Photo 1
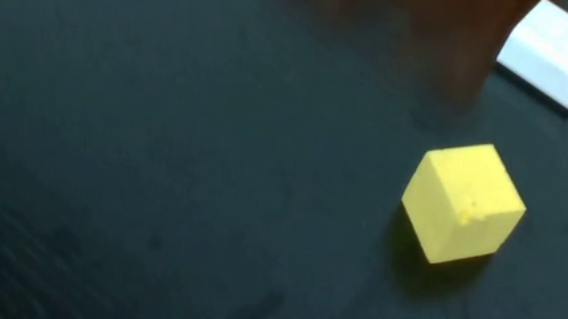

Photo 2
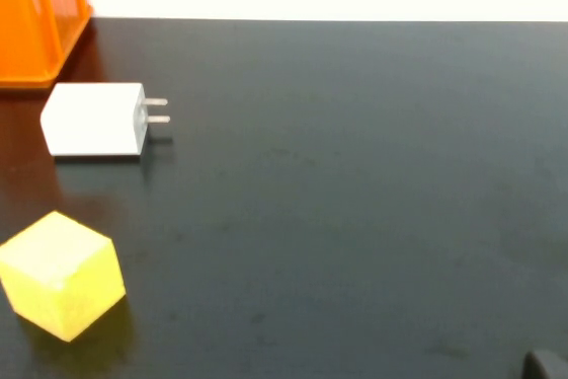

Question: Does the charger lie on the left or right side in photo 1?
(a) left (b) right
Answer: (b)

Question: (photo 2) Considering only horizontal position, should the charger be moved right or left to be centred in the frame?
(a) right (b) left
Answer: (a)

